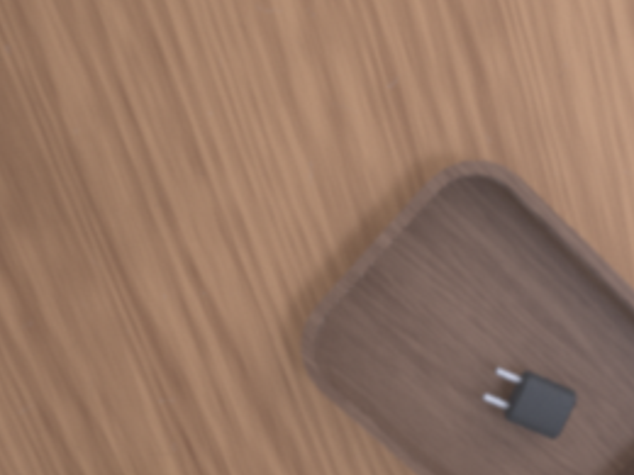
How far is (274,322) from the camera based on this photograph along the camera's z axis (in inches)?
17.30

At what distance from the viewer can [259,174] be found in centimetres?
43.7

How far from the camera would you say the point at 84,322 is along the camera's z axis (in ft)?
1.511

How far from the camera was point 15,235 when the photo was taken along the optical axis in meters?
0.465

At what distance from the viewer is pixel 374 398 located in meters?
0.427

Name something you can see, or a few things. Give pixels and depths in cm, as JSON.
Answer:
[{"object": "charger", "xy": [537, 403], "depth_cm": 38.9}, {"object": "tray", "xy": [515, 320], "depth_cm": 41.0}]
